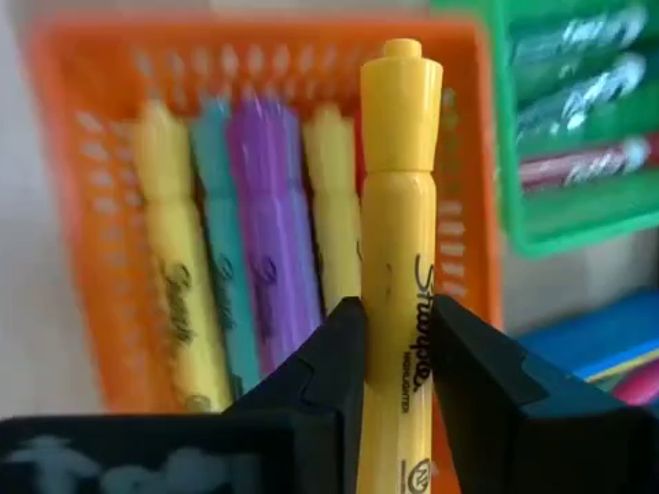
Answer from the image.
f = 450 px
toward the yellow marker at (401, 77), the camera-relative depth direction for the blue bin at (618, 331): closer
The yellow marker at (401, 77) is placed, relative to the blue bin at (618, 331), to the left in this shot.
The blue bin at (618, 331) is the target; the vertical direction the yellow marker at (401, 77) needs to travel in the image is down.
